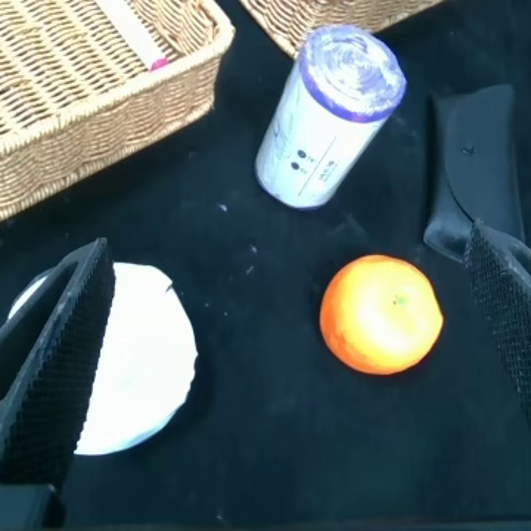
est. distance the purple cap at column 353, row 75 to the orange at column 382, row 316: 13.7 cm
grip width for the orange: 7.1 cm
breadth of the purple cap: 6.1 cm
